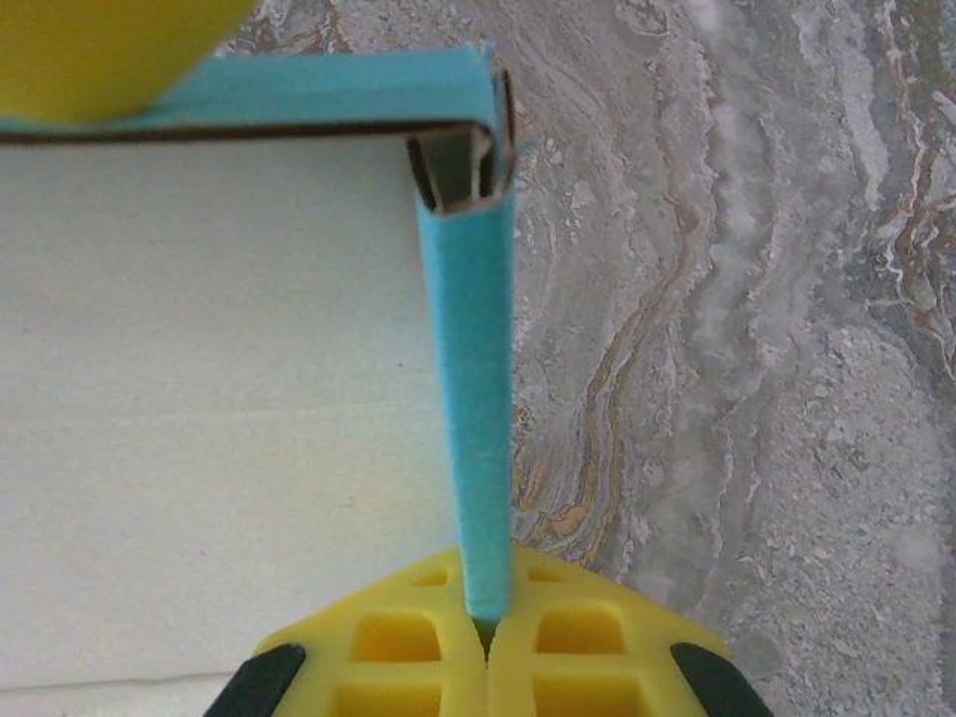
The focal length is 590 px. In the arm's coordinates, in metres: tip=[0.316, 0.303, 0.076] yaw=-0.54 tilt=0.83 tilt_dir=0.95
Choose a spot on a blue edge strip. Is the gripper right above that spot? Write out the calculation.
Blue edge strip: at (426, 85)
Going straight down, the gripper lands at: (486, 580)
Gap right in the image ≈ -0.009 m
Gap up in the image ≈ 0.033 m
Image right, in the arm's axes = (cos(yaw), sin(yaw)) = (cos(-0.54), sin(-0.54)) = (0.858, -0.514)
Image up, in the arm's axes = (-sin(yaw), cos(yaw)) = (0.514, 0.858)
Move = gap right × image right + gap up × image up = -0.009 × (0.858, -0.514) + 0.033 × (0.514, 0.858) = (0.009, 0.033) m
Target = tip + move = (0.316, 0.303) + (0.009, 0.033) = (0.325, 0.336) m
Length of the move = √(0.009² + 0.033²) = 0.034 m
Lined up (within 0.02 m)? 0.034 ≥ 0.02, so no
